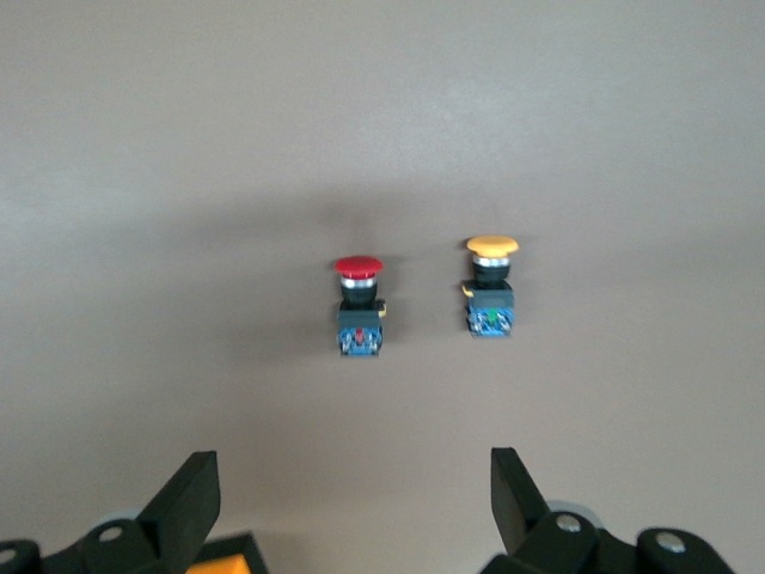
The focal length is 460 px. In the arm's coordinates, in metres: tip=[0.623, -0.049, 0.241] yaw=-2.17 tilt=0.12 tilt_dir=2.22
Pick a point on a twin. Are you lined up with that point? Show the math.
Twin: at (490, 288)
Going straight down, the gripper lands at: (380, 296)
Error right in the picture: about 0.088 m
Error up in the picture: about 0.009 m
Picture right, in the arm's axes = (cos(yaw), sin(yaw)) = (cos(-2.17), sin(-2.17)) = (-0.564, -0.826)
Picture up, in the arm's axes = (-sin(yaw), cos(yaw)) = (0.826, -0.564)
Move = error right * picture right + error up * picture up = 0.088 * (-0.564, -0.826) + 0.009 * (0.826, -0.564) = (-0.042, -0.078) m
Target = tip + move = (0.623, -0.049) + (-0.042, -0.078) = (0.581, -0.127) m
Distance to move = sqrt((-0.042)^2 + (-0.078)^2) = 0.089 m
Lined up (within 0.02 m)? 0.089 >= 0.02, so no
